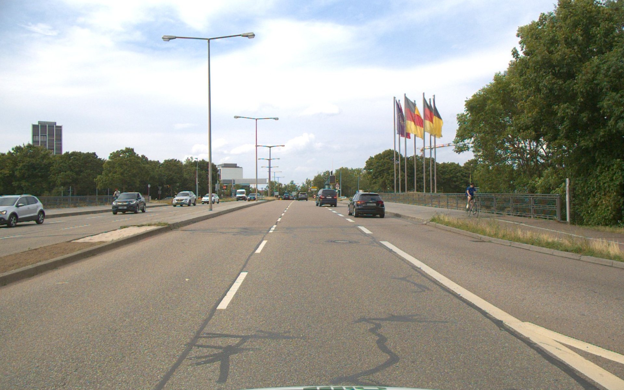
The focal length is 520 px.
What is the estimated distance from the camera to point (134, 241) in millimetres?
14452

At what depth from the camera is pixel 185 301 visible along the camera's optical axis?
7.19 metres

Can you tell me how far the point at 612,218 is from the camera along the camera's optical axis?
1925 cm

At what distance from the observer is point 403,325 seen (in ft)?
20.0

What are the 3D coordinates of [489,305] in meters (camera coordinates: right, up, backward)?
(2.36, -1.48, -7.17)

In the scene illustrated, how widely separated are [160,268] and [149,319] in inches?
151

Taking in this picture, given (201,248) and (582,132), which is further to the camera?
(582,132)

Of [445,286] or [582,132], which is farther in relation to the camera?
[582,132]

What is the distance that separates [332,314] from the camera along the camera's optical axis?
659 centimetres

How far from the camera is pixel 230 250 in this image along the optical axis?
12925mm

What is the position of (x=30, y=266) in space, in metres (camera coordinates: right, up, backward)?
(-5.07, -1.26, -9.29)

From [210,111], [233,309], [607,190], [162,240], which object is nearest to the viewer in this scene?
[233,309]

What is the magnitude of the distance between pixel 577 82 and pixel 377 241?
893 centimetres

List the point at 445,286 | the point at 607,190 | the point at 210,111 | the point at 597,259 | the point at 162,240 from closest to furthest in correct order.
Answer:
the point at 445,286 < the point at 597,259 < the point at 162,240 < the point at 607,190 < the point at 210,111

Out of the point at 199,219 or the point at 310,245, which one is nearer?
the point at 310,245

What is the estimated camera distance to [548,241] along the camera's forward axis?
14.8 m

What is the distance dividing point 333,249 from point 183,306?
6.90 meters

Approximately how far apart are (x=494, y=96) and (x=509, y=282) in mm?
19241

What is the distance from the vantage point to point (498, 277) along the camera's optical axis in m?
9.59

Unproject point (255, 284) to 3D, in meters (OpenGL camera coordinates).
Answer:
(-1.01, -1.44, -8.58)

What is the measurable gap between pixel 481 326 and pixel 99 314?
4.54m

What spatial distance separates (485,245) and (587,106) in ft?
25.5

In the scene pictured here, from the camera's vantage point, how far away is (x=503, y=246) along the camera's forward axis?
15214mm
